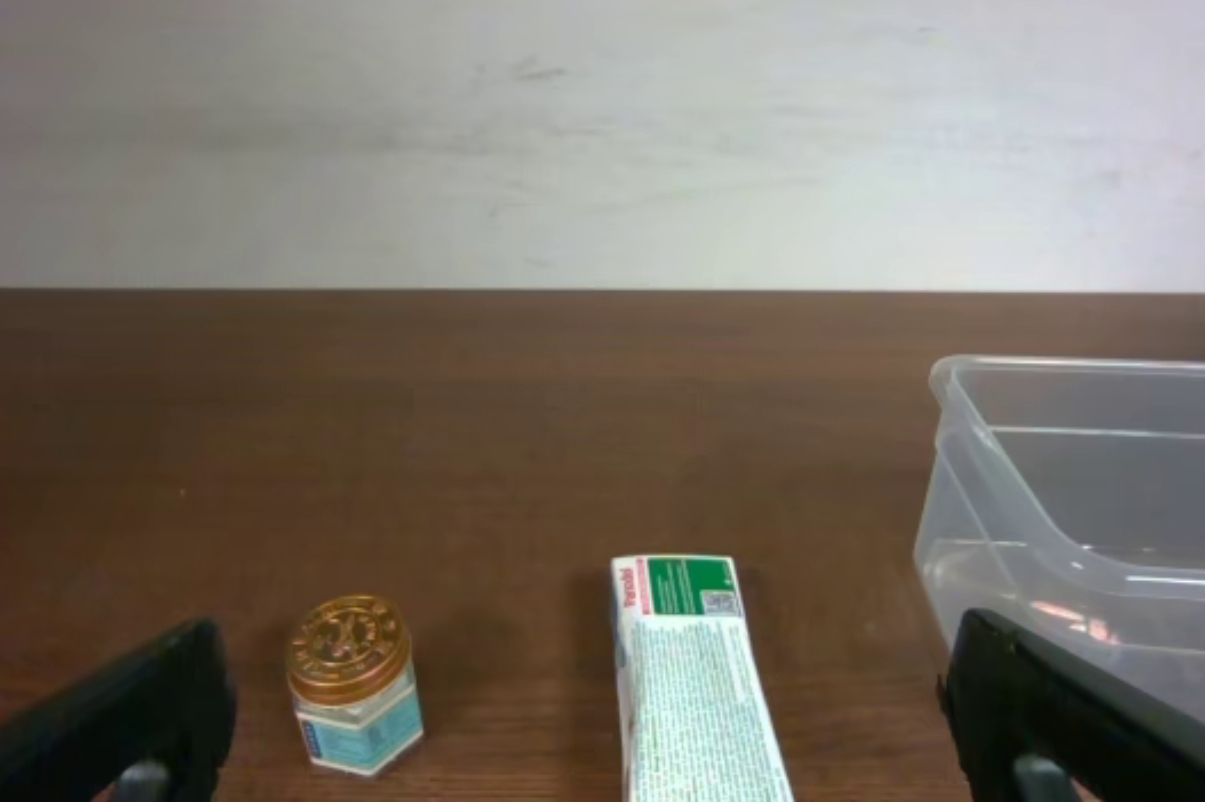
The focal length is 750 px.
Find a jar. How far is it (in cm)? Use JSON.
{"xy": [353, 679], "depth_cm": 23.7}
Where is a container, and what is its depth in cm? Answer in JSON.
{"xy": [1126, 519], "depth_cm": 34.2}
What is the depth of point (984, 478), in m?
0.28
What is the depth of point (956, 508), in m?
0.32
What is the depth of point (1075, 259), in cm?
61.8
